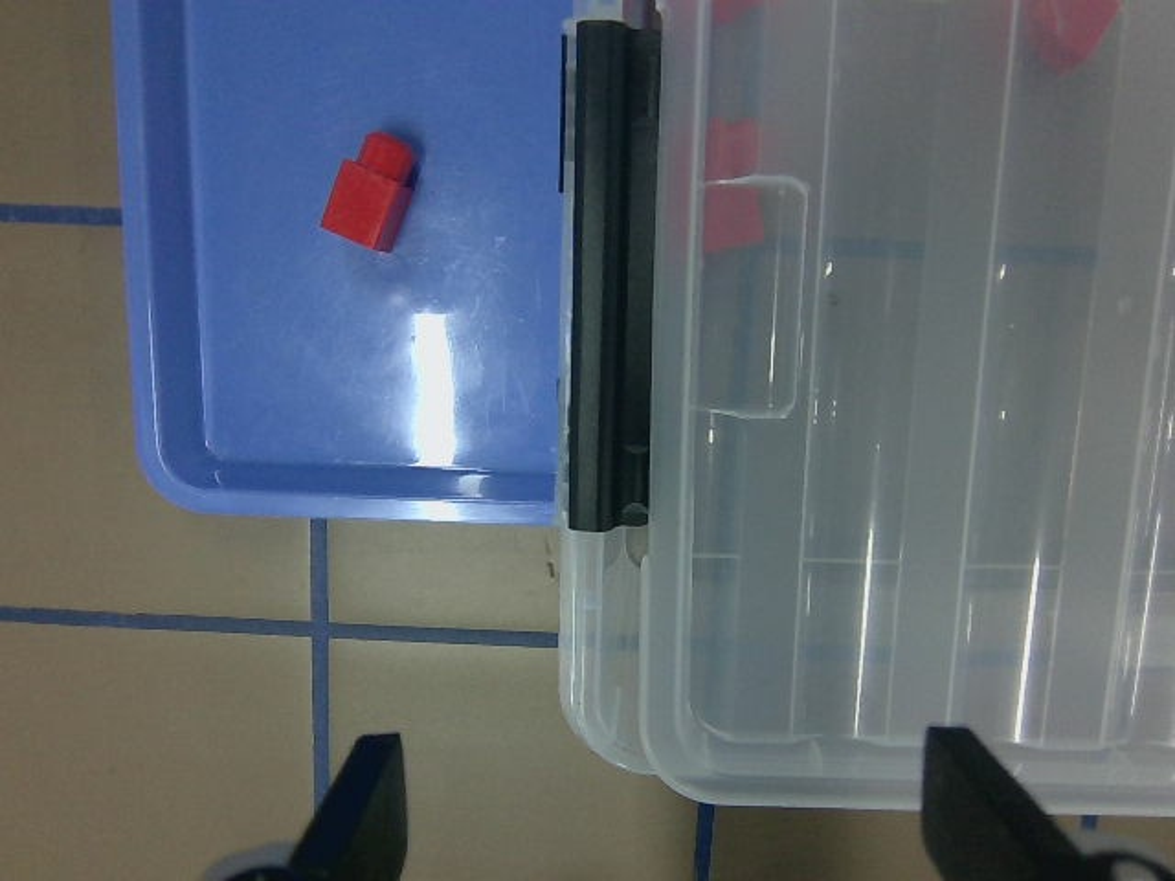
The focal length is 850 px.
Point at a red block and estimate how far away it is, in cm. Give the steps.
Pixel: (364, 211)
Opposite edges: (355, 240), (391, 137)
Size in the image = sqrt((391 - 355)^2 + (240 - 137)^2) = 109 px
True size ≈ 5.7 cm
Depth = focal length * true size / size in the image = 850 * 5.7 / 109 = 44.4 cm
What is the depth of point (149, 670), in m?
0.52
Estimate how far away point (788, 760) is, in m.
0.34
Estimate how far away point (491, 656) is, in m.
0.52
